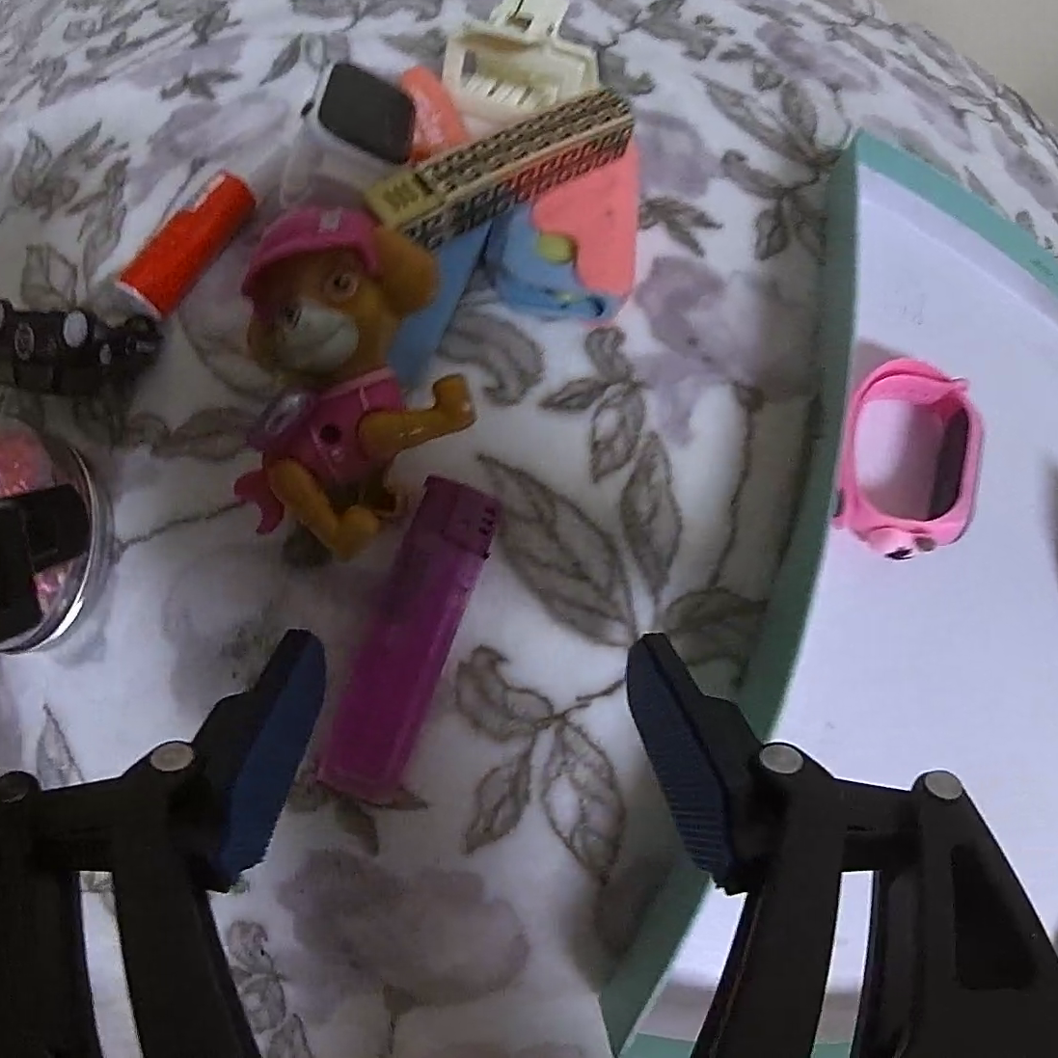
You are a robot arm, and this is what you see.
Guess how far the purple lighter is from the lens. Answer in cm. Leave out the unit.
13.6

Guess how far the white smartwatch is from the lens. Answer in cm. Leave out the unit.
14.3

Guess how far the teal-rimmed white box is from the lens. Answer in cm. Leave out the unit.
13.2

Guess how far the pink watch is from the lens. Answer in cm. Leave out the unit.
14.7

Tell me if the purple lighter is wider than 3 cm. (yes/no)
no

